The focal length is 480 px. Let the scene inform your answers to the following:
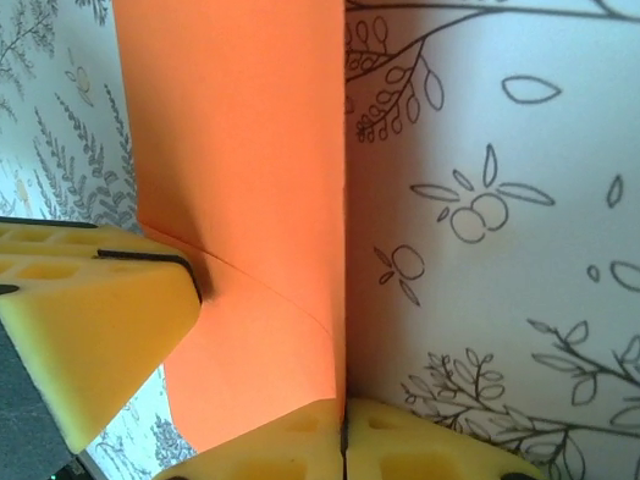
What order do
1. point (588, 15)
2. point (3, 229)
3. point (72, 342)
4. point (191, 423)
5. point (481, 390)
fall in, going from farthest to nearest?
point (191, 423) > point (3, 229) > point (72, 342) > point (481, 390) > point (588, 15)

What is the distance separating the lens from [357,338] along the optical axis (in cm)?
8.7

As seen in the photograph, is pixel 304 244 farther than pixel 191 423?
No

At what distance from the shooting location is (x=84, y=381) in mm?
95

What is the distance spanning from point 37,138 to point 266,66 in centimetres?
15.5

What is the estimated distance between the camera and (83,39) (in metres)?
0.134

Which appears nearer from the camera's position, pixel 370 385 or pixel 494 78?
pixel 494 78

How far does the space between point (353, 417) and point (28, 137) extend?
0.629 ft

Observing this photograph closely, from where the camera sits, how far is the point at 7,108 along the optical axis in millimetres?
213

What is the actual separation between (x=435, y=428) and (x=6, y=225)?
0.120 meters

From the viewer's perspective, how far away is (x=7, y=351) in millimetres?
88

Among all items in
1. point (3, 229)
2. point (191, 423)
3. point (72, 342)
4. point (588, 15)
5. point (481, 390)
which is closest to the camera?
point (588, 15)

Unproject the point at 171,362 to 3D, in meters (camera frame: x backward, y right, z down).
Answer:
(-0.158, -0.049, 0.040)

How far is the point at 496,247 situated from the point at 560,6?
0.093 feet

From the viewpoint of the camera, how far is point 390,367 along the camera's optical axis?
3.27 inches

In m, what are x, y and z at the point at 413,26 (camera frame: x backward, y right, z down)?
(-0.060, 0.012, -0.027)

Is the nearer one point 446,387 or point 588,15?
point 588,15

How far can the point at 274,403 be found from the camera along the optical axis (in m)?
0.115

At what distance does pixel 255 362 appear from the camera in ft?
0.378

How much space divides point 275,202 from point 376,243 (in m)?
0.024

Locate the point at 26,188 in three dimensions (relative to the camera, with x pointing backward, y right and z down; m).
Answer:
(-0.234, -0.142, -0.025)

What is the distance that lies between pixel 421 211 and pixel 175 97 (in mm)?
65

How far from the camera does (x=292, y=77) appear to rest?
0.077 metres
